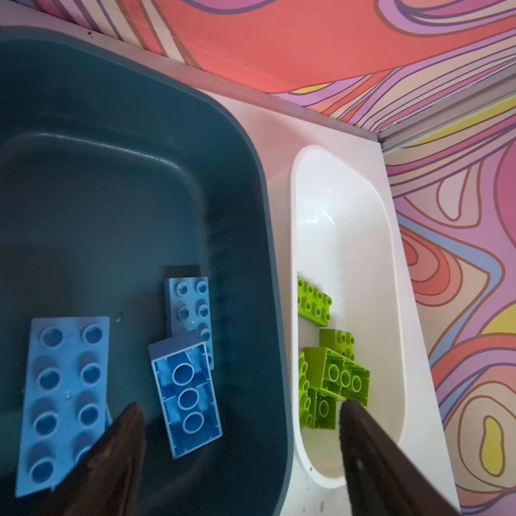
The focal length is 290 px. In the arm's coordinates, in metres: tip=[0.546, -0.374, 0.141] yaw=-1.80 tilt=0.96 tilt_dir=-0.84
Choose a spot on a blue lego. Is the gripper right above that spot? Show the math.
Blue lego: pixel (186, 395)
Where the gripper would land: (117, 385)
Offset right in the picture: about 0.031 m
Offset up in the picture: about -0.005 m
Picture right, in the arm's axes = (cos(yaw), sin(yaw)) = (cos(-1.80), sin(-1.80)) = (-0.227, -0.974)
Picture up, in the arm's axes = (-sin(yaw), cos(yaw)) = (0.974, -0.227)
Move = offset right * picture right + offset up * picture up = 0.031 * (-0.227, -0.974) + (-0.005) * (0.974, -0.227) = (-0.012, -0.029) m
New position = tip + move = (0.546, -0.374) + (-0.012, -0.029) = (0.534, -0.403) m
Distance to move = sqrt((-0.012)^2 + (-0.029)^2) = 0.031 m
Lined up (within 0.02 m)? 0.031 >= 0.02, so no
